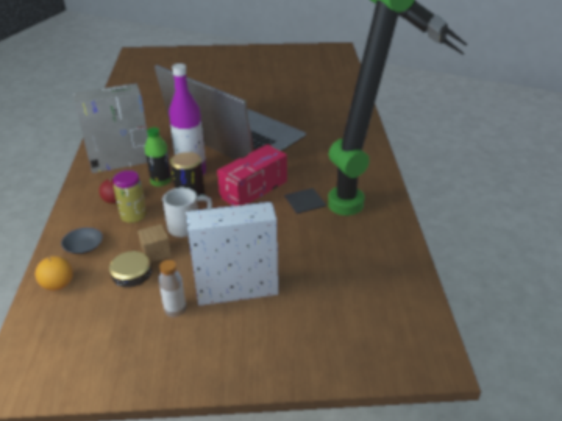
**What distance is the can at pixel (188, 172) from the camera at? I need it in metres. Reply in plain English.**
Roughly 1.44m.

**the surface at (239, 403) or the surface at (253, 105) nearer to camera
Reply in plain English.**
The surface at (239, 403), by the look of it.

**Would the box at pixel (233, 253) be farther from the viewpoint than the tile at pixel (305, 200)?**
No

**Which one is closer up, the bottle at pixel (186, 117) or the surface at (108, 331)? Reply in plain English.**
Pretty sure it's the surface at (108, 331).

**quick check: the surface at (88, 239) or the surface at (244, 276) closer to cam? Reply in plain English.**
The surface at (244, 276) is closer to the camera.

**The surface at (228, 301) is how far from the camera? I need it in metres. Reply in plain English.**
The camera is 1.23m from the surface at (228, 301).

